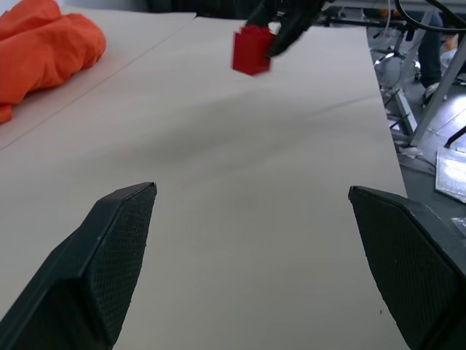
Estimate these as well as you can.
Prompt: How much jaw opening does the red cube seen at (253, 41) require? (Unit: centimeters)
Response: 3.6 cm

Prompt: Distance of the red cube seen at (253, 41) from the lens? (Unit: centimeters)
Response: 29.8 cm

Prompt: What does the red cube seen at (253, 41) measure lengthwise? (Unit: centimeters)
Response: 5.0 cm

